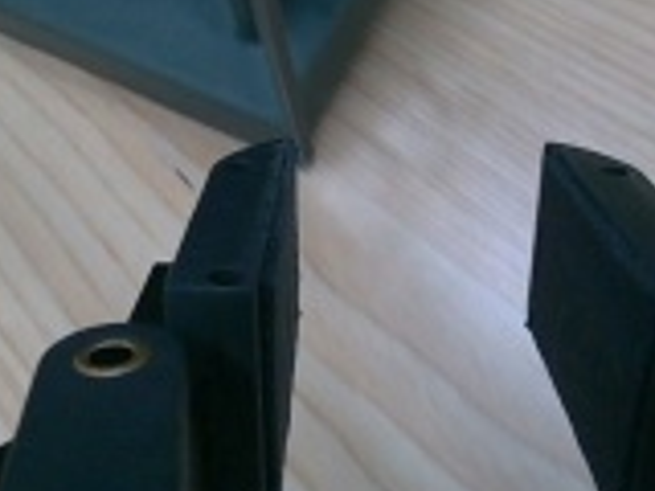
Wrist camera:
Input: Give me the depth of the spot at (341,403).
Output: Approximately 161 mm.
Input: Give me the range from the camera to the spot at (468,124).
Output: Somewhere near 187 mm.
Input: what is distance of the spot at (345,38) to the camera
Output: Close to 182 mm.
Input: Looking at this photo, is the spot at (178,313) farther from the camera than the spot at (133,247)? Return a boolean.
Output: false
